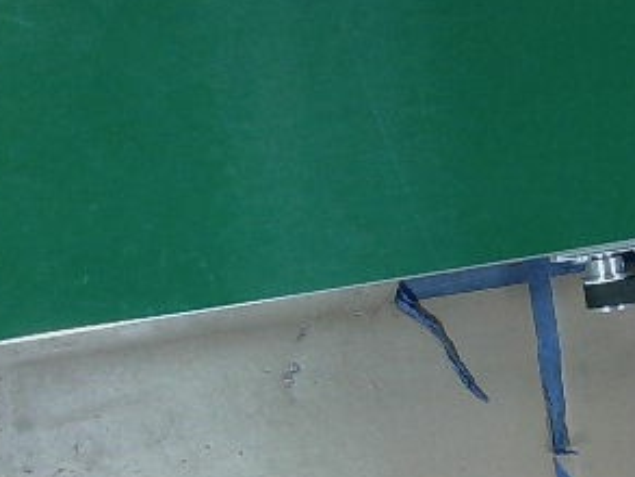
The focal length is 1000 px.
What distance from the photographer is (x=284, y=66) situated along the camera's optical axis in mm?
389

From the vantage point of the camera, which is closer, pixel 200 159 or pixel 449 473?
pixel 200 159

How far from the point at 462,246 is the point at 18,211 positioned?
17.0cm

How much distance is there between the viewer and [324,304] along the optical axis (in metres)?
0.458

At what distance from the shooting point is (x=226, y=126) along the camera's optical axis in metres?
0.393

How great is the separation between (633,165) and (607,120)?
0.064 feet

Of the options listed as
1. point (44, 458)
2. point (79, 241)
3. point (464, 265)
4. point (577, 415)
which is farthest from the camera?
point (44, 458)

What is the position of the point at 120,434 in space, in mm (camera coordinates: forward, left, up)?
(474, 90, -91)

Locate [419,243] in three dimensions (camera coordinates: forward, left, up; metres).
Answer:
(0.379, -0.038, -0.002)

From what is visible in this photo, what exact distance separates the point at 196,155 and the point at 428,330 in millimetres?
132

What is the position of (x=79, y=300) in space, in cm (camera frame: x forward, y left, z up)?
(40.0, 9.0, -2.4)

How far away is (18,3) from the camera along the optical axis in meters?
0.406

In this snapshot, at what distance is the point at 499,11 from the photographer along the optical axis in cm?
37.6

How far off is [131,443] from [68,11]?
0.193m

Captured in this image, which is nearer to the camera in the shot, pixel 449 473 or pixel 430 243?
pixel 430 243

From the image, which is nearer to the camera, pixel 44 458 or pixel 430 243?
pixel 430 243

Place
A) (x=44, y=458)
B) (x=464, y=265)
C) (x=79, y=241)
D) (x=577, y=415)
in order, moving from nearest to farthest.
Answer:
(x=464, y=265)
(x=79, y=241)
(x=577, y=415)
(x=44, y=458)

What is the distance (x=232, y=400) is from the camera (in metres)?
0.466

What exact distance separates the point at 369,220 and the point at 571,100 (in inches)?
3.46

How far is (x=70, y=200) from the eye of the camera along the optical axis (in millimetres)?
402

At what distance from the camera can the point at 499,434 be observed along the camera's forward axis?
1.465ft

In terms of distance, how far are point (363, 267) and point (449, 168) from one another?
0.050 metres

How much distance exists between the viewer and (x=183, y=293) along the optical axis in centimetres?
39.4
